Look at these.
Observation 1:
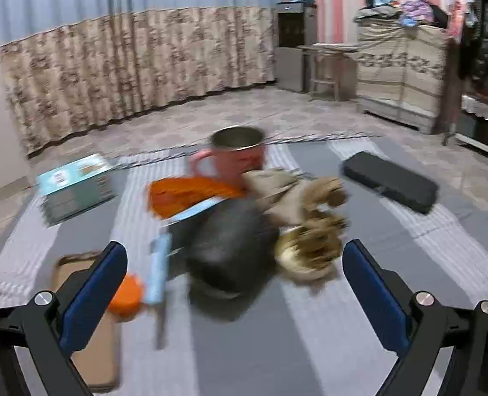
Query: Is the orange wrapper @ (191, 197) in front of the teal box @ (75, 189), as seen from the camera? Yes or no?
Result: Yes.
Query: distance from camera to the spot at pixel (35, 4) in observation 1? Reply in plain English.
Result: It's about 42.5 in away.
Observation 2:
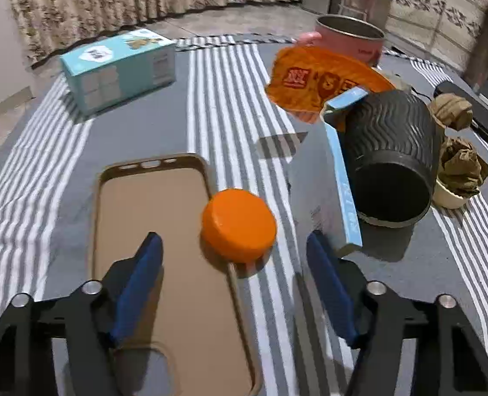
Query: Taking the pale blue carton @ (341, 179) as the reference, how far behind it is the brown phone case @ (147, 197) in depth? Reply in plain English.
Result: The brown phone case @ (147, 197) sits 1.7 in further back.
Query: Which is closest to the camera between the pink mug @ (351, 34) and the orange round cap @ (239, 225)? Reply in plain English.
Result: The orange round cap.
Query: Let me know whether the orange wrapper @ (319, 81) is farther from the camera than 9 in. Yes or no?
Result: No.
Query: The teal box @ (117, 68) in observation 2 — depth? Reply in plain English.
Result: About 7.7 in from the camera.
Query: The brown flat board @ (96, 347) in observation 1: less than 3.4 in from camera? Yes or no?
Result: No.
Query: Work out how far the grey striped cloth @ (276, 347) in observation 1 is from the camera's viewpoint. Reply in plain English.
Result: Maybe 7.2 in.
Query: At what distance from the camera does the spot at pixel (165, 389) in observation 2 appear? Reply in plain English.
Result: 3.7 in or so.
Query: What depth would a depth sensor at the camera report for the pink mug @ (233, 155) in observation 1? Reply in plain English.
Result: 12.4 in or so.
